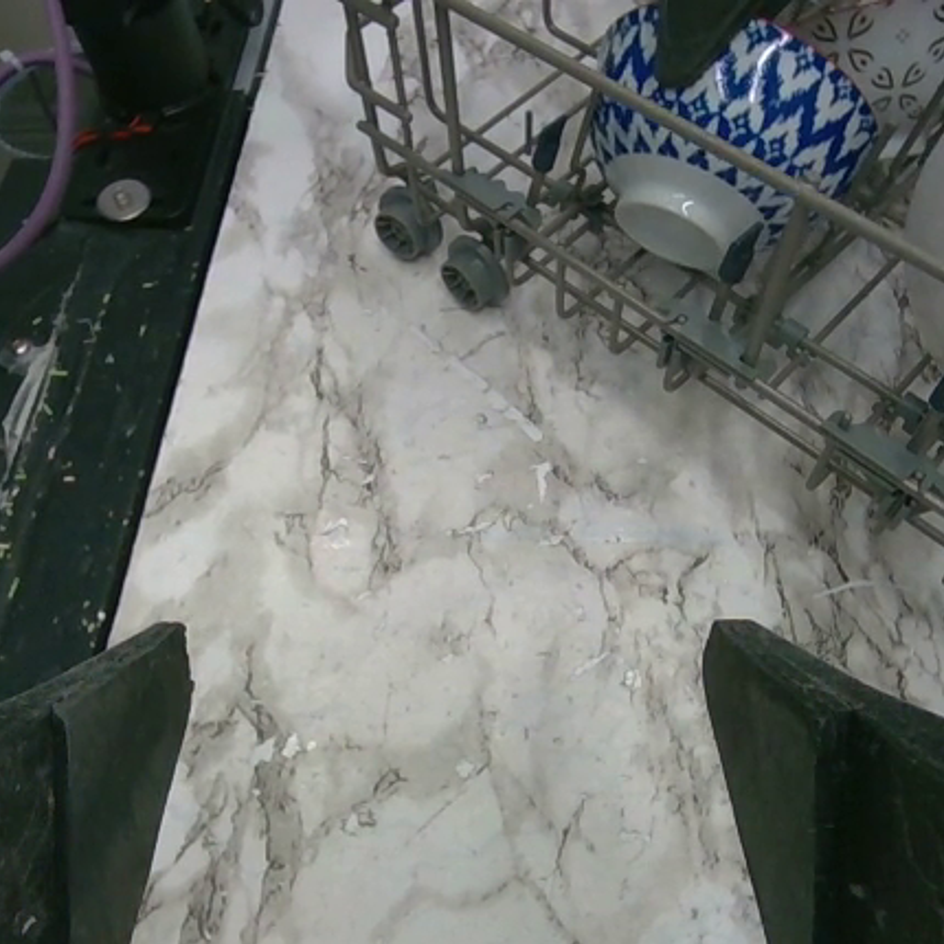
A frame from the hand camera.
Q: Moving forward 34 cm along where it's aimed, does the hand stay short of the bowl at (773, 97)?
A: No
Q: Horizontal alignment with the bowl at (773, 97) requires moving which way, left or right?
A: Right
